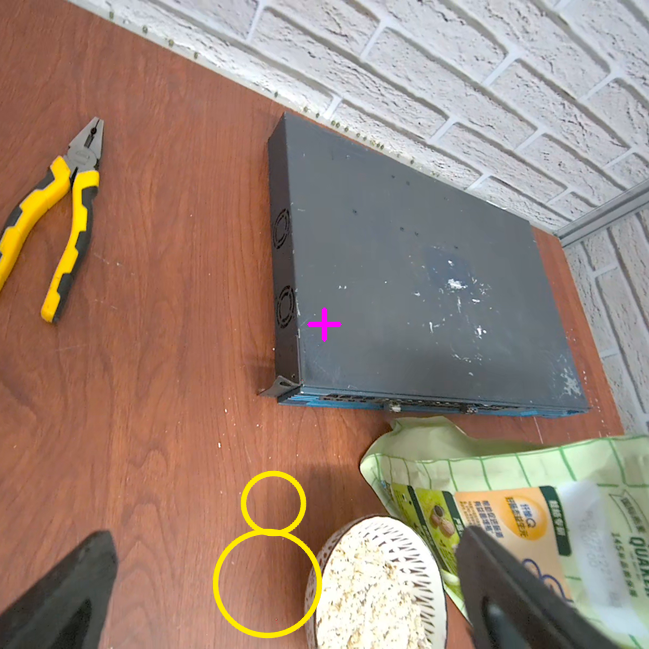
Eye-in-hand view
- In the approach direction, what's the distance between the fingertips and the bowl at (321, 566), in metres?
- In the gripper's forward direction, the gap from the tips to the bowl at (321, 566) measures 0.087 metres.
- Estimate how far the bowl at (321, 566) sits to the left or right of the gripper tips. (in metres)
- Measured sideways from the fingers, the position of the bowl at (321, 566) is 0.021 metres to the right.
